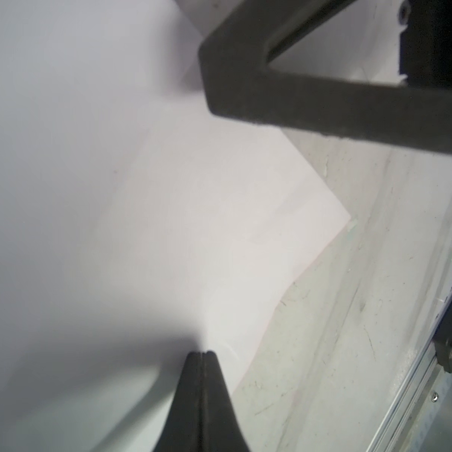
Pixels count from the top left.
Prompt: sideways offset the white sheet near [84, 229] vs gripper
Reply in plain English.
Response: To be in line with the white sheet near [84, 229], the fingertips should slide 31 millimetres to the left.

